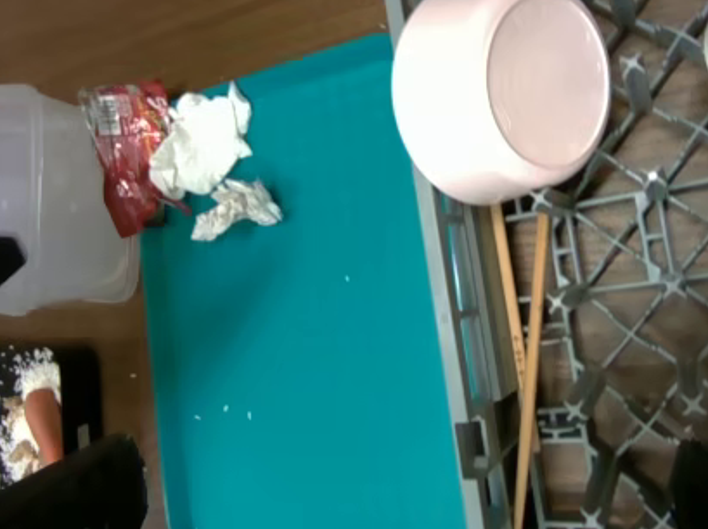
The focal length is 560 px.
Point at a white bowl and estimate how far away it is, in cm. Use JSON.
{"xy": [501, 82], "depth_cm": 24.9}
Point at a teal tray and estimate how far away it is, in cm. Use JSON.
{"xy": [303, 424], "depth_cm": 44.7}
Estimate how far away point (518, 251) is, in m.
0.36
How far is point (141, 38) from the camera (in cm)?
52.7
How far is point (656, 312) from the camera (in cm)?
33.1
